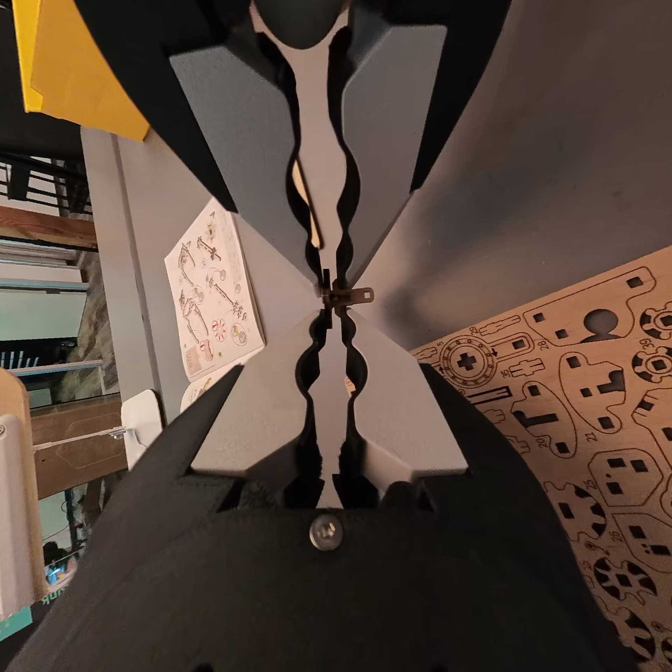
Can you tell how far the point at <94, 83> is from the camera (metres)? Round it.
around 0.28 metres
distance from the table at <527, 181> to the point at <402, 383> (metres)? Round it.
around 0.10 metres
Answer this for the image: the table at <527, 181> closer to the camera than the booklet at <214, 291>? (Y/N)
Y
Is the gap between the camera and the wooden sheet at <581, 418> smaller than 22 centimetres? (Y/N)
Y
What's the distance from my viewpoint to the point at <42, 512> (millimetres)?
around 3286 millimetres
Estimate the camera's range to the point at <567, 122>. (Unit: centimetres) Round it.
around 11 centimetres
